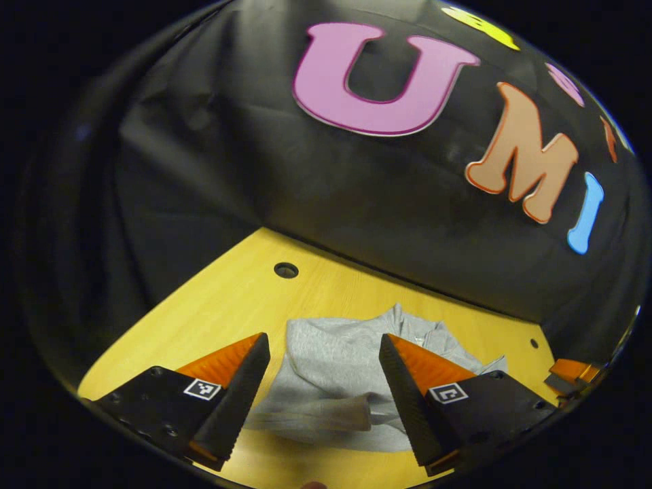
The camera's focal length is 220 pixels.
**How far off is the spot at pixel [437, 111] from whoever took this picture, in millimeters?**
about 238 millimeters

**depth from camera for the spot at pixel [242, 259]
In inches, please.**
about 17.5 inches

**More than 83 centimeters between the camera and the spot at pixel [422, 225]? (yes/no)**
no

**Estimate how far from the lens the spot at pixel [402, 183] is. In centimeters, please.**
about 35.0 centimeters

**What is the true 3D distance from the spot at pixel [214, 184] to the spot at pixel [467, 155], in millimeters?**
about 482 millimeters

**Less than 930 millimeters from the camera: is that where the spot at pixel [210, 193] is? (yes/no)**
yes

